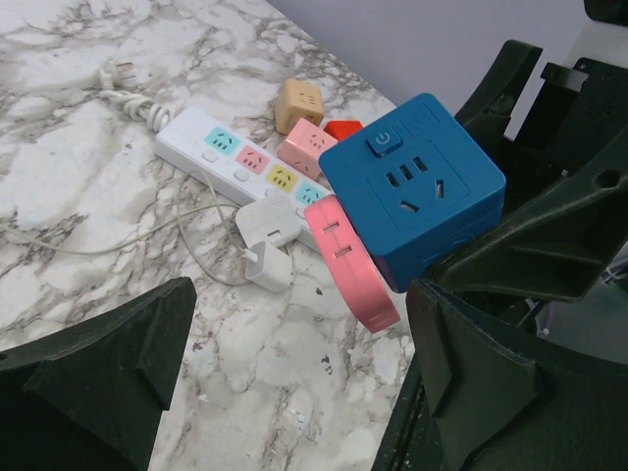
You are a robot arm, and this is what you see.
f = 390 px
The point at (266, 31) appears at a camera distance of 681 mm.
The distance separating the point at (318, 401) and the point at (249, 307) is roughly 119 mm.
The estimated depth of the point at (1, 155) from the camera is 373 mm.
